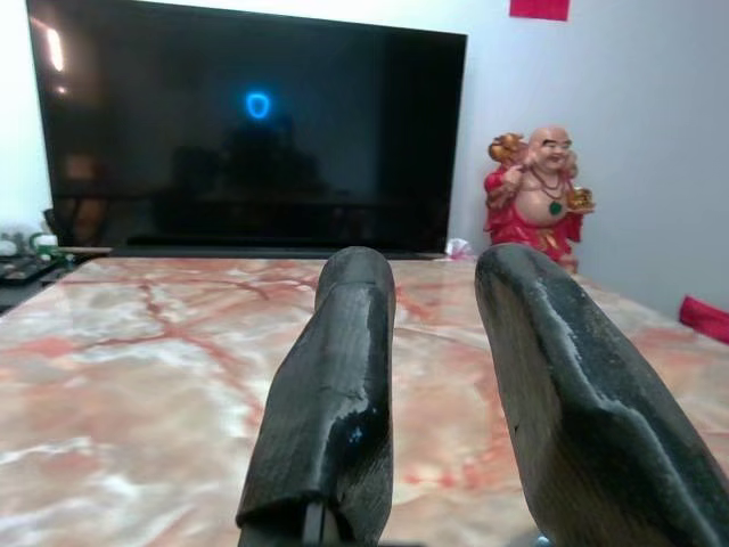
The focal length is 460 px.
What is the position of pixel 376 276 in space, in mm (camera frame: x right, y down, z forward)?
(2, 1, 89)

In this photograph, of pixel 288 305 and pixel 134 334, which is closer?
pixel 134 334

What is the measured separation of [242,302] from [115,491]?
36.3cm

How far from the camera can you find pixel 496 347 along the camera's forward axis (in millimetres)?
92

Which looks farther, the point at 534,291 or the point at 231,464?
the point at 231,464

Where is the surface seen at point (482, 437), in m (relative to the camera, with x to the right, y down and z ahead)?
(0.093, 0.132, 0.359)

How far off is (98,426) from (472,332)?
404 millimetres

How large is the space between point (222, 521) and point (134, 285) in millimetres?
521

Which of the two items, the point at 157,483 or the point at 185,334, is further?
the point at 185,334

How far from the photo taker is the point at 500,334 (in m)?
0.088

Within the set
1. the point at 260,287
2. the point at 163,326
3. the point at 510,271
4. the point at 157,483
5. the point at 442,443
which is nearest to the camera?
the point at 510,271

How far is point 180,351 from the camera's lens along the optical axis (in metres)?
0.475

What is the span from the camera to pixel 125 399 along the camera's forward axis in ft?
1.260

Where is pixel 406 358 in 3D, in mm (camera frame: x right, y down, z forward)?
(45, 94, 488)

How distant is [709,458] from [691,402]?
1.508 feet

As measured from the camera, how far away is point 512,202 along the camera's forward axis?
1.330 metres

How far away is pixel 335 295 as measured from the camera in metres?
0.080

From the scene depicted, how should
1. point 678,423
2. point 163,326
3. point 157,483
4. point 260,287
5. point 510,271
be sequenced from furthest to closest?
point 260,287
point 163,326
point 157,483
point 510,271
point 678,423

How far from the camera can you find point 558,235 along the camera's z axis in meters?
1.370

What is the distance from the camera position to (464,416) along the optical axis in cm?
38.6

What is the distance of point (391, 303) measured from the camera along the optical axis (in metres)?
0.087

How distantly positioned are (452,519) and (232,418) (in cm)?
18.4

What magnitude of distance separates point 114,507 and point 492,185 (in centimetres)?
123.1
